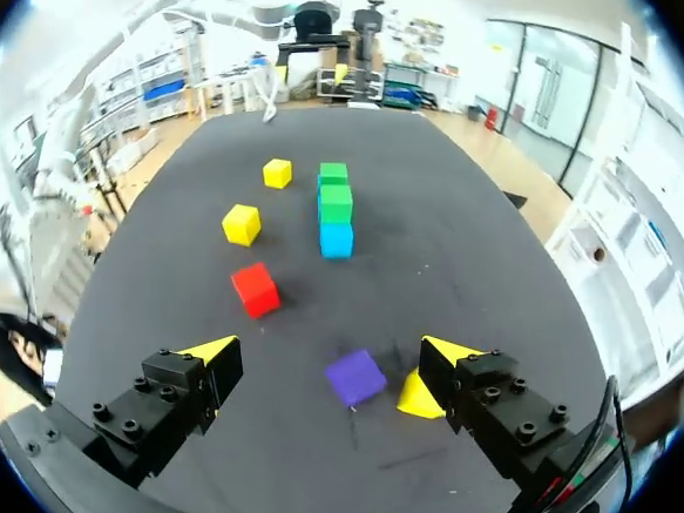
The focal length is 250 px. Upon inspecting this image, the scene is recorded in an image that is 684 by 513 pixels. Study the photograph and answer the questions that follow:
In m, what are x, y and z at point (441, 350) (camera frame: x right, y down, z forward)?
(0.039, 0.037, 0.087)

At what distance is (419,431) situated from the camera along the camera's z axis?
0.485 feet

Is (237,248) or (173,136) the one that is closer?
(237,248)

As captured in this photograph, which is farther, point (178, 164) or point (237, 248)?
point (178, 164)

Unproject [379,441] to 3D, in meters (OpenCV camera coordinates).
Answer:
(0.028, 0.136, 0.143)

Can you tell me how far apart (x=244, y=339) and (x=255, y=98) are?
2.958 metres

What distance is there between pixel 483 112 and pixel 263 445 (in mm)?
5130

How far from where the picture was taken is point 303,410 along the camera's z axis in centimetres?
15.8

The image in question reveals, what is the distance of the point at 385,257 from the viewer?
26.3cm

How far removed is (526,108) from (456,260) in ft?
14.917

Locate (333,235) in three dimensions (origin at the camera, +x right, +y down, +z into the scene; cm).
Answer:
(-0.8, -2.0, 24.0)

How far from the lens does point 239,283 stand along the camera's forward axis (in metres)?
0.195

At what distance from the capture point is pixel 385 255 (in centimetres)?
26.6

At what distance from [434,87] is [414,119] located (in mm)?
4093

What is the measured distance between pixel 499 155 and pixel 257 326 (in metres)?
3.415

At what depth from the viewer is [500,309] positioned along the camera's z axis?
223 mm

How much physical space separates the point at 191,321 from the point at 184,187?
10.17 inches

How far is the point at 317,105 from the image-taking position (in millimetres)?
3118

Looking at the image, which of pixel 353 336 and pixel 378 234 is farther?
pixel 378 234

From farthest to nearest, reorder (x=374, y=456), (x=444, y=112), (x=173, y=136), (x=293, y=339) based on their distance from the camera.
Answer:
(x=444, y=112) → (x=173, y=136) → (x=293, y=339) → (x=374, y=456)

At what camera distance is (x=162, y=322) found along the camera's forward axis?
0.626 ft

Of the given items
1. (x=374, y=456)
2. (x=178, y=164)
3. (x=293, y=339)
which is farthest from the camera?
(x=178, y=164)

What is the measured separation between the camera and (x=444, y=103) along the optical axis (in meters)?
3.627
